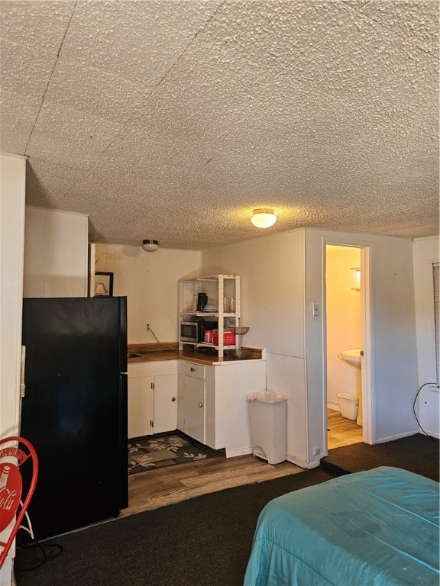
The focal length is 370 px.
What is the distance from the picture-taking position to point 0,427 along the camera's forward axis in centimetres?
182

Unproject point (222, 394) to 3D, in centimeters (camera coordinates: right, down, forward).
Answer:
(3, 106, 381)

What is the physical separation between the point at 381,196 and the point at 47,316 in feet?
8.05

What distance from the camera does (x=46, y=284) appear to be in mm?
2910

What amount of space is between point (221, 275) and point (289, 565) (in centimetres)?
317

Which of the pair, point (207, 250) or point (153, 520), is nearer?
point (153, 520)

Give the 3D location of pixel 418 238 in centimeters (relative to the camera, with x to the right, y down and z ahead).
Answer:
(235, -64, 432)

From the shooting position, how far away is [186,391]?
14.1 ft

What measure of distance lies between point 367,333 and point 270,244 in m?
1.43

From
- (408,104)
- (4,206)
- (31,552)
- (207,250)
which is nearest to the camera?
(408,104)

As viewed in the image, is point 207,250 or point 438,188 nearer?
point 438,188

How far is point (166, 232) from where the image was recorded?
3.98m

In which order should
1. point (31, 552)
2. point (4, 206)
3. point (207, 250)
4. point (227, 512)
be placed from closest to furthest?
point (4, 206)
point (31, 552)
point (227, 512)
point (207, 250)

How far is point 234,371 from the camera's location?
3.88 meters

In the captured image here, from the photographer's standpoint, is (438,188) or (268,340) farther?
(268,340)

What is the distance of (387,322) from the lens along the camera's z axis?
4121mm

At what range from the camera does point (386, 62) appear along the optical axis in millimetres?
1173

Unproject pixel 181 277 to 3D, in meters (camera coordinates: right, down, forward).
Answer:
(-0.56, -0.23, 5.27)

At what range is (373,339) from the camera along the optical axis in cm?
399

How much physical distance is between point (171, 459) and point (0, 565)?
95.7 inches

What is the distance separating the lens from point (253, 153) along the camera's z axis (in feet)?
6.20

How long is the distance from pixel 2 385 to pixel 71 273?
53.1 inches

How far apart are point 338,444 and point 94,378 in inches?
110
